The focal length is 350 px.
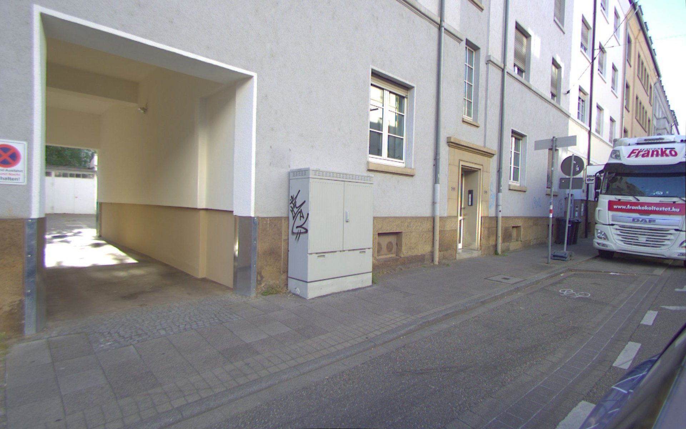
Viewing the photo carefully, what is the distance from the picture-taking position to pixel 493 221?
1053cm

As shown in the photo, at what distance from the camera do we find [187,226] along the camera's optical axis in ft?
22.3

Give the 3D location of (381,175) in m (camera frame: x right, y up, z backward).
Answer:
(0.86, 0.67, -7.03)

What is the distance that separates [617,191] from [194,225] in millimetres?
11737

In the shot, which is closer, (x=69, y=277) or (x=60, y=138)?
(x=69, y=277)

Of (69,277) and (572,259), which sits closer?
(69,277)

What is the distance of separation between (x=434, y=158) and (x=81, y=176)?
25.6 m

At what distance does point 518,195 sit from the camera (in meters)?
11.9

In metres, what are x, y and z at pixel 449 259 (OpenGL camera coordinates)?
(2.77, -1.16, -8.83)

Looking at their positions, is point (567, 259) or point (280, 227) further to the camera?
point (567, 259)

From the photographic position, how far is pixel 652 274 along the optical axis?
27.8ft

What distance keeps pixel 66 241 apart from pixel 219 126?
8.20m

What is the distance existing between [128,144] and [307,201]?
7.09 metres

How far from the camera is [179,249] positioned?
706 cm

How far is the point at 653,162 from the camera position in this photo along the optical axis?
33.1 feet

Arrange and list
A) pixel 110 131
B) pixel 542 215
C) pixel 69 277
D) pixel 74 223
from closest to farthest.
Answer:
pixel 69 277, pixel 110 131, pixel 542 215, pixel 74 223

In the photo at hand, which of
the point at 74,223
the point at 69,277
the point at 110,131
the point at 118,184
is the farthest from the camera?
the point at 74,223

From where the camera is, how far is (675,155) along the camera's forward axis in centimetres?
976

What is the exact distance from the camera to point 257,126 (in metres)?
5.10

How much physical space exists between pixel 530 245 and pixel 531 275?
19.7ft

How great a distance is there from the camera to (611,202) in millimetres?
10635

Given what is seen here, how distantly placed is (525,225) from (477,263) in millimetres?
5012

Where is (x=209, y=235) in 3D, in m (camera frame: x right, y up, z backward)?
(-2.30, -0.43, -6.32)
